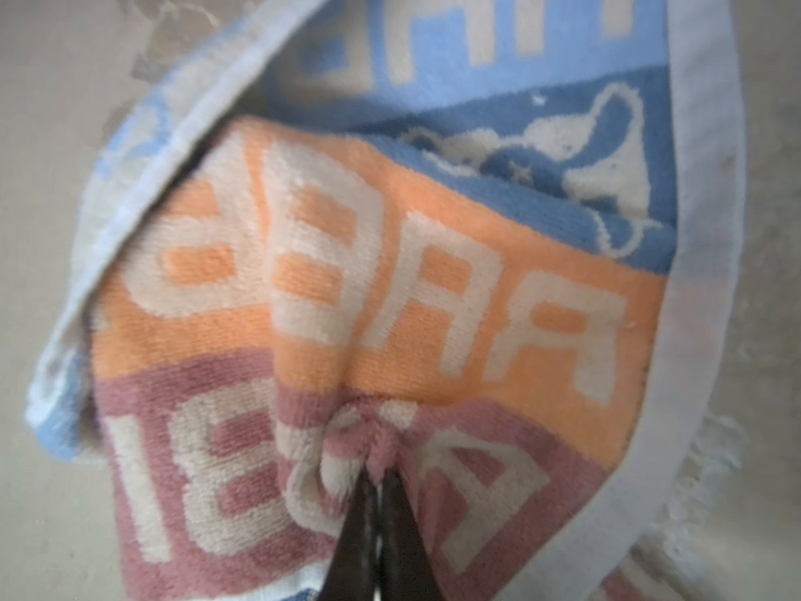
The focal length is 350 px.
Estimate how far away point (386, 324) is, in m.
0.096
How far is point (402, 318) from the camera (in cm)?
9.7
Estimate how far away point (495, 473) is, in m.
0.096
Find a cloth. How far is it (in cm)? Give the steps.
Pixel: (426, 281)
Opposite edges: (67, 304), (729, 304)
Size in pixels = 729 - 67 = 662 px
Actual size ~ 17.1 cm
Distance = focal length * actual size / size in pixels = 350 * 17.1 / 662 = 9.0 cm
